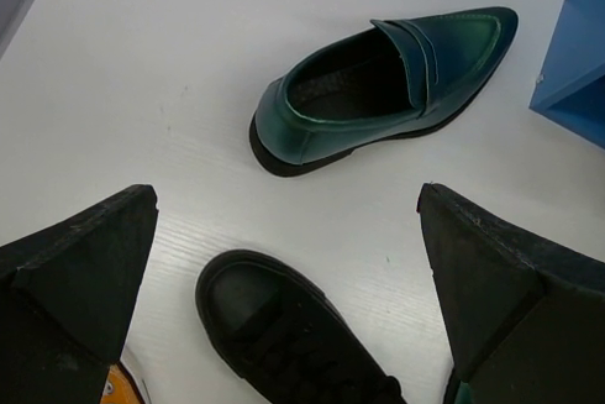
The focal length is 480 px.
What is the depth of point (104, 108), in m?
0.431
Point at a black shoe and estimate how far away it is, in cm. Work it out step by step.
Location: (273, 325)
Endpoints: (261, 392), (345, 321)
Size in the image = sqrt((345 - 261)**2 + (392 - 321)**2) = 110 px
Physical size ~ 8.1 cm
Depth = focal length * physical size / size in the image = 480 * 8.1 / 110 = 35.3 cm
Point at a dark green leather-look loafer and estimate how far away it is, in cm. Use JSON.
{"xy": [396, 80], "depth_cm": 42.8}
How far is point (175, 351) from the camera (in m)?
0.380
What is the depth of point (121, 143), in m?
0.423
